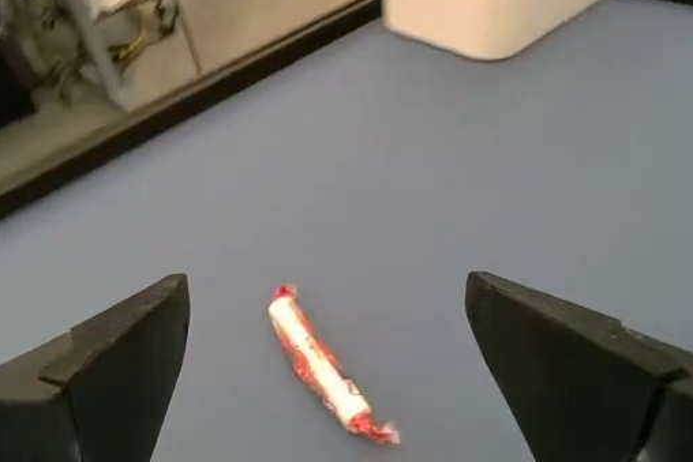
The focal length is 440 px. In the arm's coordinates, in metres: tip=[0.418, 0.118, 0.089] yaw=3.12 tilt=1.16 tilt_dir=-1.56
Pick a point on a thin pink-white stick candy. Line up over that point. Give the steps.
Thin pink-white stick candy: pixel (318, 376)
Going straight down, the gripper lands at: (328, 434)
Gap right in the picture ≈ -0.002 m
Gap up in the picture ≈ 0.020 m
Picture right, in the arm's axes = (cos(yaw), sin(yaw)) = (cos(3.12), sin(3.12)) = (-1.000, 0.022)
Picture up, in the arm's axes = (-sin(yaw), cos(yaw)) = (-0.022, -1.000)
Move = gap right * picture right + gap up * picture up = -0.002 * (-1.000, 0.022) + 0.020 * (-0.022, -1.000) = (0.002, -0.020) m
Goal = tip + move = (0.418, 0.118) + (0.002, -0.020) = (0.420, 0.098) m
Length of the move = sqrt(0.002^2 + (-0.020)^2) = 0.02010 m
Lined up before moving (within 0.02 m)? 0.02010 >= 0.02, so no
